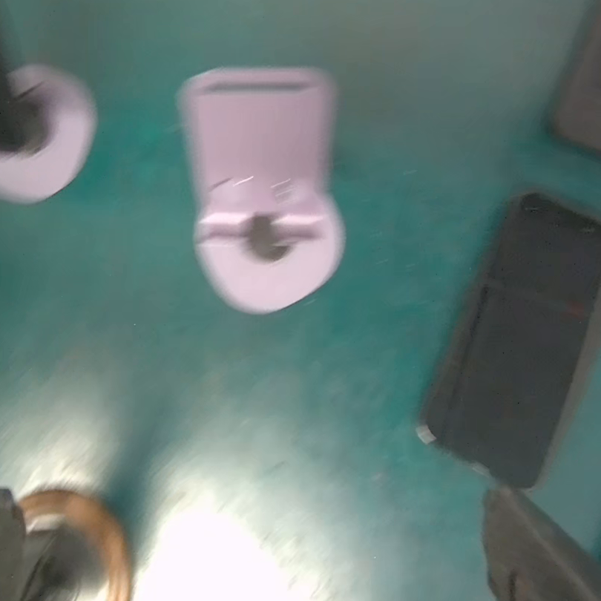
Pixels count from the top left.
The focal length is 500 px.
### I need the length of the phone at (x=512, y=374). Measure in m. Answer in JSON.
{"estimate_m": 0.150}

